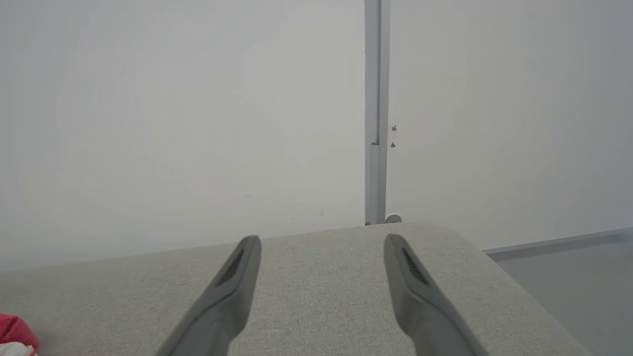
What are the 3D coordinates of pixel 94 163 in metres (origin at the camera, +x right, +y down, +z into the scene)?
(-0.415, -0.027, 0.561)

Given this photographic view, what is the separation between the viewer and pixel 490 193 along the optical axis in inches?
32.43

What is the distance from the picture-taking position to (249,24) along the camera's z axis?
54.2cm

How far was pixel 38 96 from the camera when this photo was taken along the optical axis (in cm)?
51.0

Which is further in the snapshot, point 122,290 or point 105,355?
point 122,290

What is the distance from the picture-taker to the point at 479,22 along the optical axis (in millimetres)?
668

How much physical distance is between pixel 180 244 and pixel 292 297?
15.14 inches

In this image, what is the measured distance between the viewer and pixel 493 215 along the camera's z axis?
0.85m

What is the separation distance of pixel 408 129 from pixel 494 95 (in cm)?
23.0

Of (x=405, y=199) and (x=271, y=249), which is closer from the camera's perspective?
(x=271, y=249)

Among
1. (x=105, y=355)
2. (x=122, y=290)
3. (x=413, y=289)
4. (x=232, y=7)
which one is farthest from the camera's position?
(x=232, y=7)

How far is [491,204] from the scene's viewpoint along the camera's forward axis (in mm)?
838

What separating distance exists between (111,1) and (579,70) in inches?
40.28

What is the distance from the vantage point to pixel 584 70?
75.4 centimetres

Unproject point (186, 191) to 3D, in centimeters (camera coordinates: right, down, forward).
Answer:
(-26.3, 2.7, 61.1)

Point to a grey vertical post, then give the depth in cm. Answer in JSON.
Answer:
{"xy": [374, 94], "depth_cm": 63.7}

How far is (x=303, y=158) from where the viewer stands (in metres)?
0.64

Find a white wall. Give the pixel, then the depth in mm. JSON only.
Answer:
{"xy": [139, 94], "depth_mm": 541}

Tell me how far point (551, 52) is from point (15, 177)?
1170 mm
